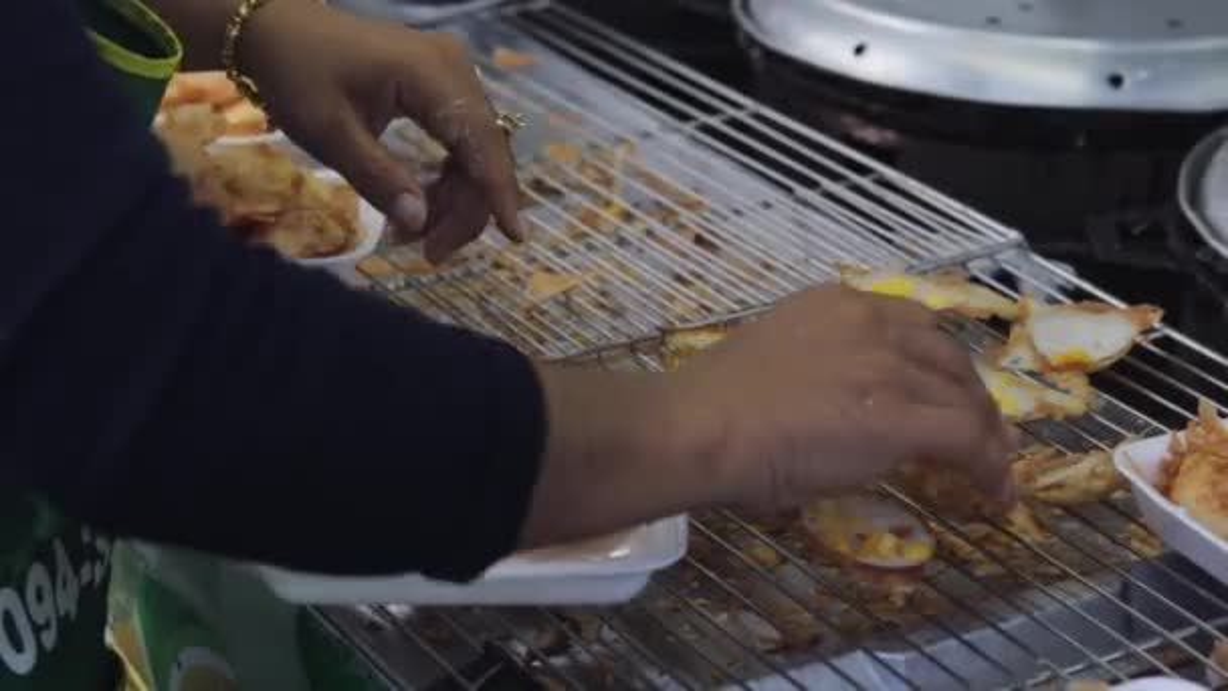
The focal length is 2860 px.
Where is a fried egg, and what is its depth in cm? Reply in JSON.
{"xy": [934, 291], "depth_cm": 154.0}
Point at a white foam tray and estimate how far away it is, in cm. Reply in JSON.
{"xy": [514, 576], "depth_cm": 123.4}
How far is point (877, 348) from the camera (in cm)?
117.9
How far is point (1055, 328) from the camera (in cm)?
151.6
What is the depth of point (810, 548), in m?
1.358
